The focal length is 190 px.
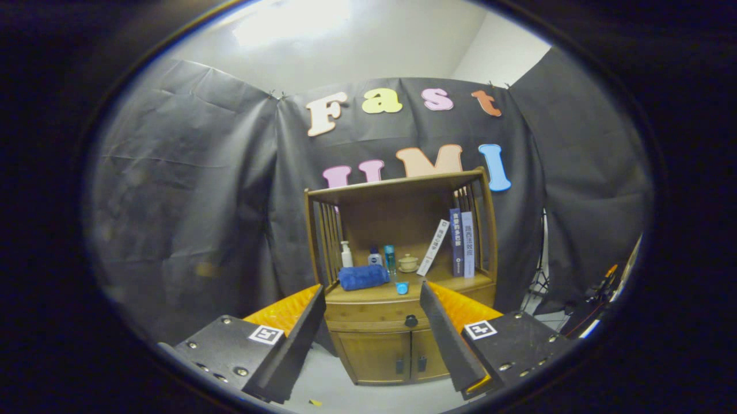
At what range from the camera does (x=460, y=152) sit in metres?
0.892

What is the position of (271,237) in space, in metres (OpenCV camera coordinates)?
(-0.496, 0.129, 0.824)

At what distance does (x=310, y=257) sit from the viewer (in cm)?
87.9

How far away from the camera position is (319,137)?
3.123ft

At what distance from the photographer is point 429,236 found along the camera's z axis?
844mm

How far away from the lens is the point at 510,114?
909 millimetres

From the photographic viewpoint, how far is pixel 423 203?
857 mm

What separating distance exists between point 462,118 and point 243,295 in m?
1.576

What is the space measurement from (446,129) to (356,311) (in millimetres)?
1095

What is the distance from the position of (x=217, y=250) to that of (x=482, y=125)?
60.65 inches

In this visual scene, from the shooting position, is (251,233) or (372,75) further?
(372,75)

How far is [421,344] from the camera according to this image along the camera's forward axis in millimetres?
462

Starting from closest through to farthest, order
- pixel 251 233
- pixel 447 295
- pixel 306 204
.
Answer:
1. pixel 447 295
2. pixel 306 204
3. pixel 251 233

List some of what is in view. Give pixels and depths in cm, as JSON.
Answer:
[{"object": "cabinet", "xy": [383, 350], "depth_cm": 47.6}, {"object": "blue towel", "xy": [363, 277], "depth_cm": 61.0}]

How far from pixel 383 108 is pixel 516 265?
4.406 feet

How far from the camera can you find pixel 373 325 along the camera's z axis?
0.480m

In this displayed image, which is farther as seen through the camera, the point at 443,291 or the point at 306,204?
the point at 306,204

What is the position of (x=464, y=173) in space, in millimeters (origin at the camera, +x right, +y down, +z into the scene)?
(274, -142, 505)
